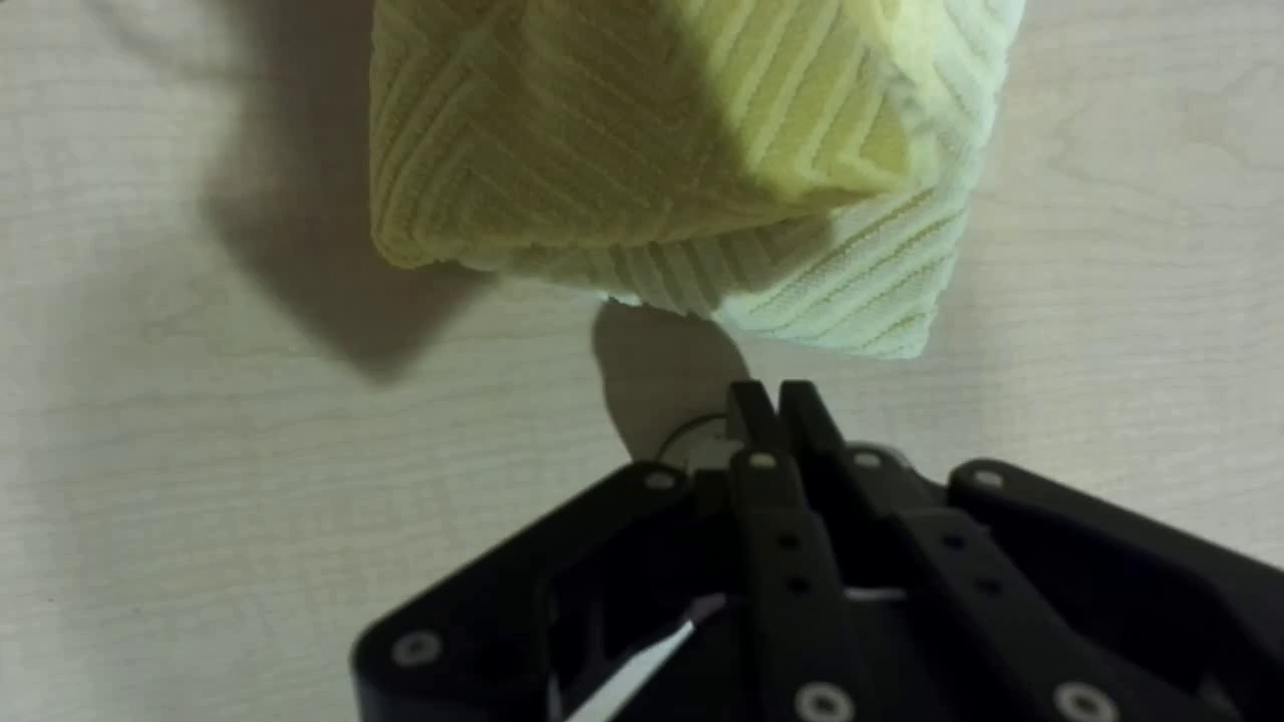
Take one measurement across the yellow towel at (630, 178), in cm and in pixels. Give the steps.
Real size ≈ 17.5 cm
Edges: (371, 178), (975, 178)
Size in pixels = 975 - 371 = 604 px
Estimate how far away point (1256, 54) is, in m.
0.243
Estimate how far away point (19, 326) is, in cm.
23.8
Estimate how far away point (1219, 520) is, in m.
0.260
